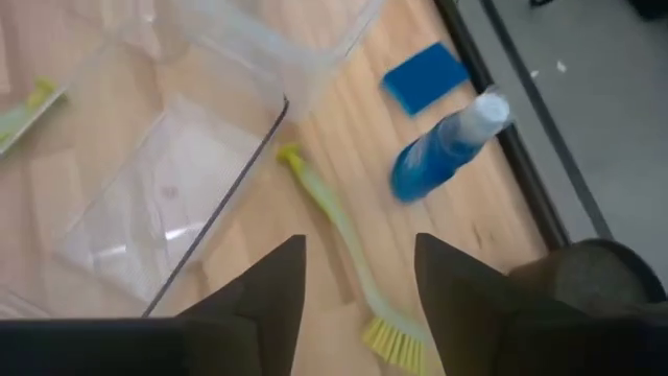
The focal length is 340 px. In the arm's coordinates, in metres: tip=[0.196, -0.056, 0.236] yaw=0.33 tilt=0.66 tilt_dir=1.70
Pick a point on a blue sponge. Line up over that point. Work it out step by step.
Blue sponge: at (430, 73)
Spot straight below the gripper: (303, 276)
Error right in the image: about 0.156 m
Error up in the image: about 0.254 m
Image right, in the arm's axes = (cos(yaw), sin(yaw)) = (cos(0.33), sin(0.33)) = (0.946, 0.324)
Image up, in the arm's axes = (-sin(yaw), cos(yaw)) = (-0.324, 0.946)
Move = error right * image right + error up * image up = 0.156 * (0.946, 0.324) + 0.254 * (-0.324, 0.946) = (0.065, 0.291) m
New position = tip + move = (0.196, -0.056) + (0.065, 0.291) = (0.261, 0.235) m
Length of the move = sqrt(0.065^2 + 0.291^2) = 0.298 m
Lined up before the move (within 0.02 m)? 0.298 >= 0.02, so no
